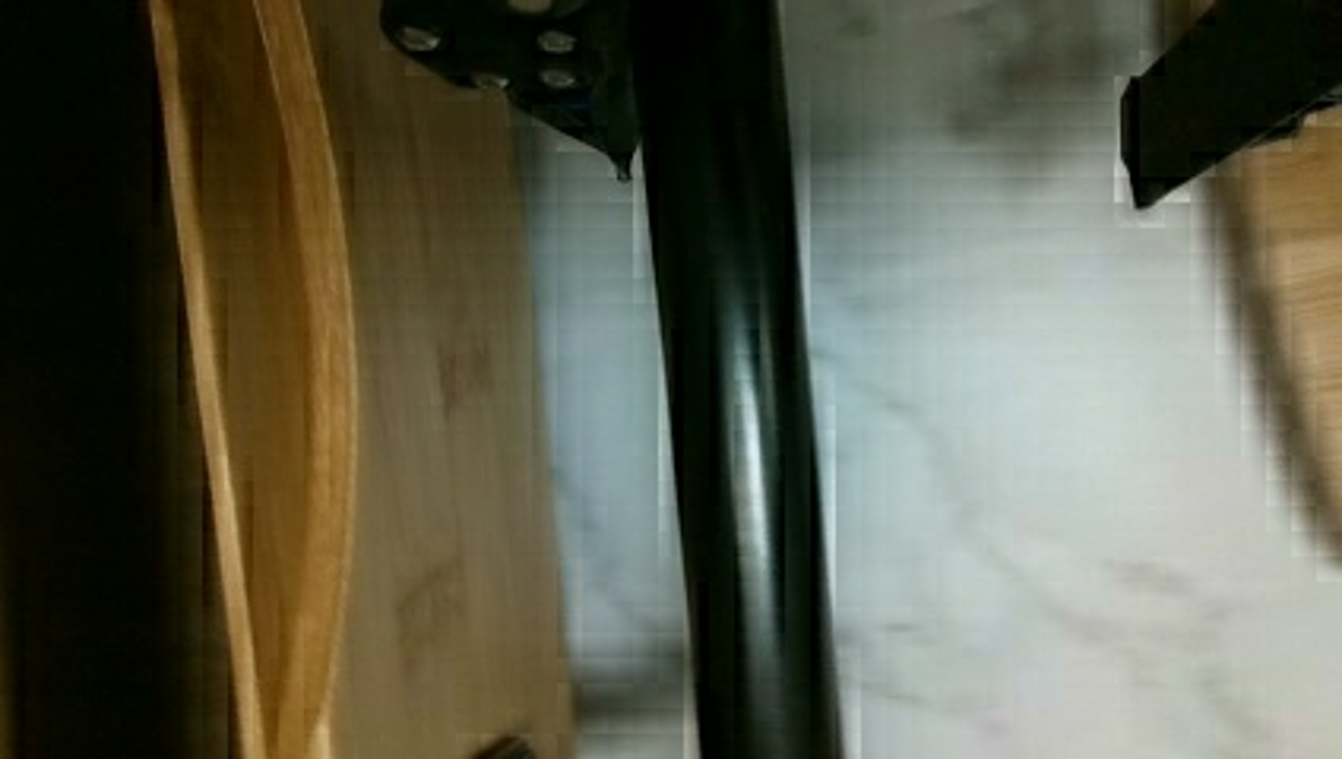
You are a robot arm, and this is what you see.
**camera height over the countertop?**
It's 0.224 m up.

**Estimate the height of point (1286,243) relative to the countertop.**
Its height is 0.017 m.

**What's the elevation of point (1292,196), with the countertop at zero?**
It's 0.017 m up.

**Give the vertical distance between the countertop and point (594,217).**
Its height is 0.000 m.

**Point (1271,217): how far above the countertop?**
Its height is 0.017 m.

